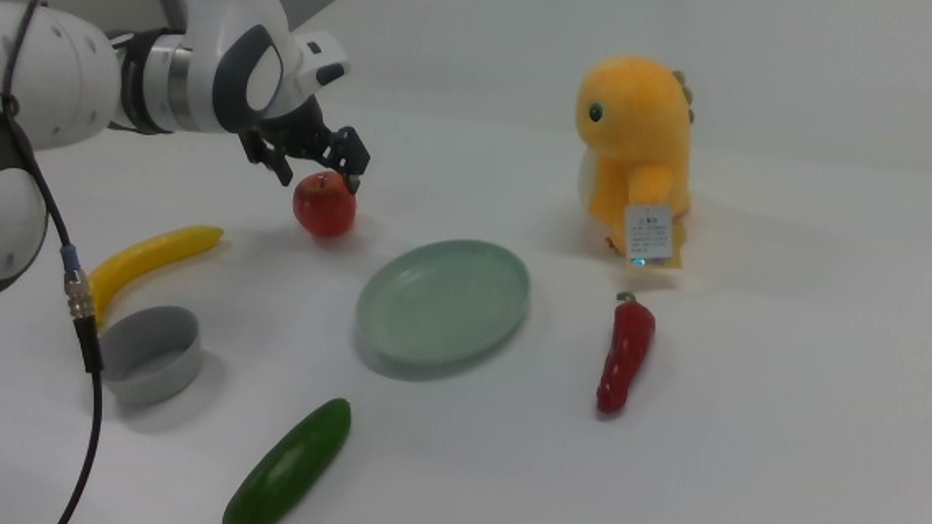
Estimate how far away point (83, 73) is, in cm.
73.1
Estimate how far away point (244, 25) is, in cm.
98.1
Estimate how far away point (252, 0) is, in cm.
98.9
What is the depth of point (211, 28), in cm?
95.9
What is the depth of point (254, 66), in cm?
96.7
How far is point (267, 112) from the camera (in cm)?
108.8
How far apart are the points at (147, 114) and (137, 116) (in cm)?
1.3
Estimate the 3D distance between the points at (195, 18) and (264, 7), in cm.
7.2
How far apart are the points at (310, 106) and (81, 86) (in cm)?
40.6
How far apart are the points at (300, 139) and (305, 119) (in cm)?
2.6
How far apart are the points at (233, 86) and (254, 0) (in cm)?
9.7
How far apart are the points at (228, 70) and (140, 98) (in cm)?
9.2
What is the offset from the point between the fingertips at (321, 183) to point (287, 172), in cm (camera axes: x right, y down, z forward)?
-4.4, -1.4, 0.2
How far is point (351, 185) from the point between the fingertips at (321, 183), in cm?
5.2
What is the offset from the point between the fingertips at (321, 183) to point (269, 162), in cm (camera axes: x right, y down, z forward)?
-5.8, -2.6, -3.2
